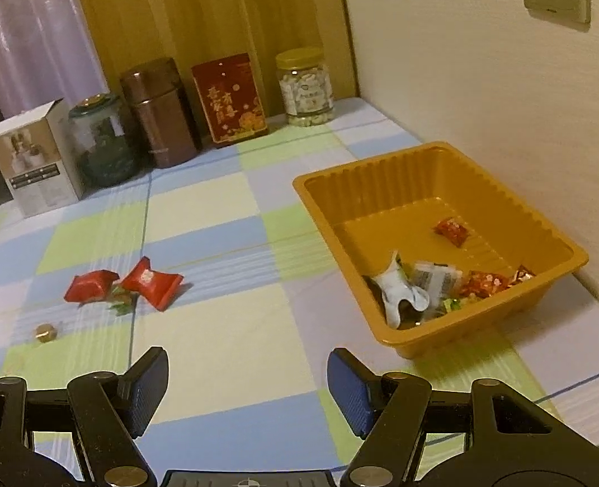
Question: For this image, determine the depth of point column 277, row 240. In centimetres, please. Just the number.
Answer: 51.0

Question: What's the camera's distance to point column 315, row 434? In centimetres, please. Just the number.
Answer: 29.9

Question: How far away from the viewer does point column 509, row 209 sit? In centimetres, please. Just the number.
Answer: 40.0

